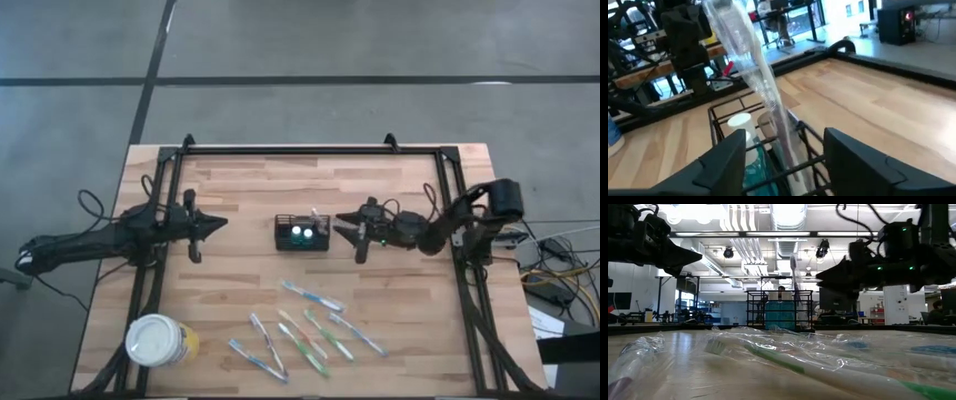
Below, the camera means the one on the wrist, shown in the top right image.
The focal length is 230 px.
What move in the plane at right angles to the fingers makes the tool tip face the white cap at (752, 161) head-on, in m? Digits only. Count right and up as positive.

[-0.023, -0.054]

Determine the axial distance between the fingertips and the white cap at (752, 161). I need it in m. Digits only.

0.059

